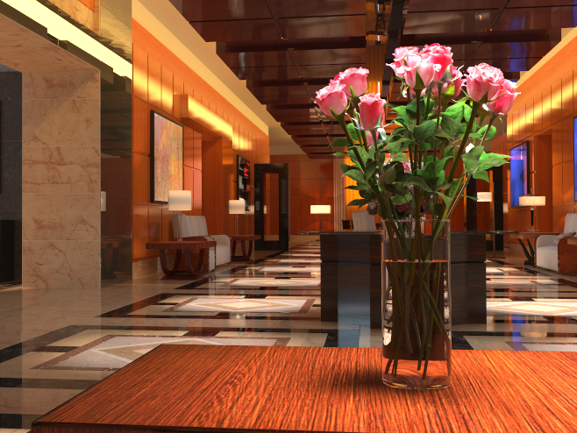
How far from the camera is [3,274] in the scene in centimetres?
1050

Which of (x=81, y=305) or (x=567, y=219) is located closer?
(x=81, y=305)

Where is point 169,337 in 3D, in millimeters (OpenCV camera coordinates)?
(-843, 861, 5482)

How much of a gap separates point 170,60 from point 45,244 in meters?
5.00

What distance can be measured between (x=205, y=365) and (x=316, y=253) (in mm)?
18397

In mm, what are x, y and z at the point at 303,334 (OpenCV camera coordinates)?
(109, 857, 5673)

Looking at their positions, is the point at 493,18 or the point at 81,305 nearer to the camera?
the point at 81,305

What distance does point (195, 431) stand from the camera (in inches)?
42.4

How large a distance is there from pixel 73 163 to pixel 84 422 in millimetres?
8964

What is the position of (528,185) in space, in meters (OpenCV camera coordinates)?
(5.25, -0.69, 17.33)

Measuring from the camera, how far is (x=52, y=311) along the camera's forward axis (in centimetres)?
708

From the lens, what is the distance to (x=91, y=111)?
966 cm

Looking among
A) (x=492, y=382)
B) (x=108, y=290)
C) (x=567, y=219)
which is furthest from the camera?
(x=567, y=219)

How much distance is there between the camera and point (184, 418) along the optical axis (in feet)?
3.70

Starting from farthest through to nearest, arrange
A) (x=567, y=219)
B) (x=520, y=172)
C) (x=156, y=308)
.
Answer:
(x=520, y=172), (x=567, y=219), (x=156, y=308)

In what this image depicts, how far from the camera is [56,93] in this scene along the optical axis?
31.8 ft

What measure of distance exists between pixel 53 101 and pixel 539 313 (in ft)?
20.6

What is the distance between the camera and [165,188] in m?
12.8

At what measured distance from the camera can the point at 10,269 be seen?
10.7 metres

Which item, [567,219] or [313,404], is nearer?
[313,404]

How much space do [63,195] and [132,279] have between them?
6.46 feet

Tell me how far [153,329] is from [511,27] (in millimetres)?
6517

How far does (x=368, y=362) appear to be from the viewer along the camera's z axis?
1.58 metres
